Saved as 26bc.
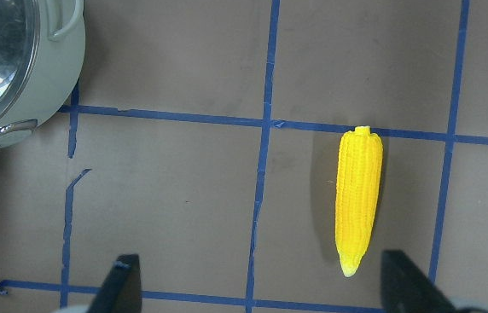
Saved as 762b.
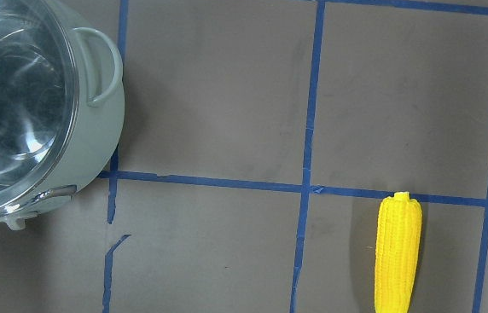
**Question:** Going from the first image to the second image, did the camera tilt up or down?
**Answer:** up

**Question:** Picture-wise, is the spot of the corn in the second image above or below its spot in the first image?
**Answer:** below

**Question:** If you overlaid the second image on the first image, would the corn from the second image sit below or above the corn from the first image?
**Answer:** below

